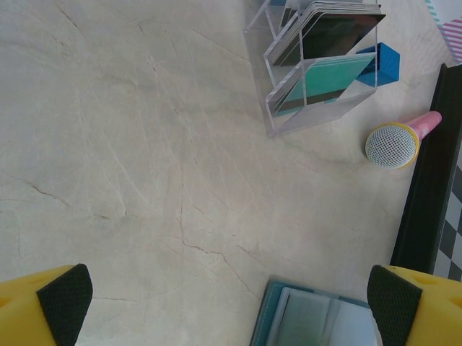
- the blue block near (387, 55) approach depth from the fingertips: 10 in
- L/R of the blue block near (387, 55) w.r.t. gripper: right
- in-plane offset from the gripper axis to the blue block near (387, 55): 7 in to the right; 2 in up
